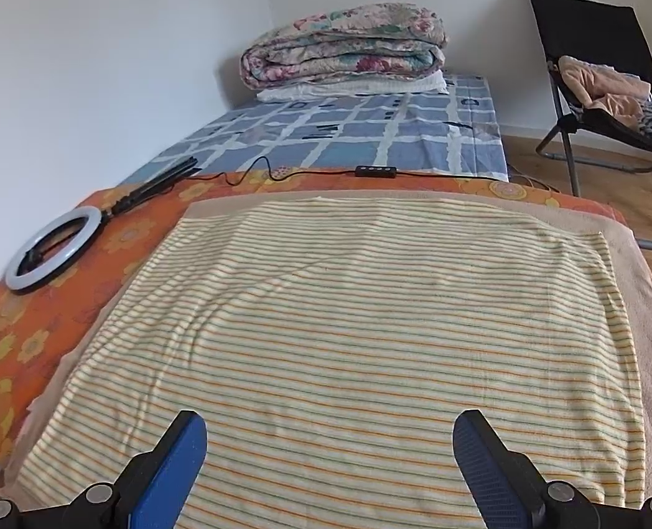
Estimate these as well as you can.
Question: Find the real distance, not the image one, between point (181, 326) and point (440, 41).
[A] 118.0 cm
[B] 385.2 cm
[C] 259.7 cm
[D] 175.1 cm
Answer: [A]

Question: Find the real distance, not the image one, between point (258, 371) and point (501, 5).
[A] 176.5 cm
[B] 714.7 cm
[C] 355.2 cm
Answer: [A]

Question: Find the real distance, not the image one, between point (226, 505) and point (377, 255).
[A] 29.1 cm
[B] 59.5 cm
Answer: [A]

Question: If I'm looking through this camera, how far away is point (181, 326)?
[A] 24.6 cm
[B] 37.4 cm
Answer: [B]

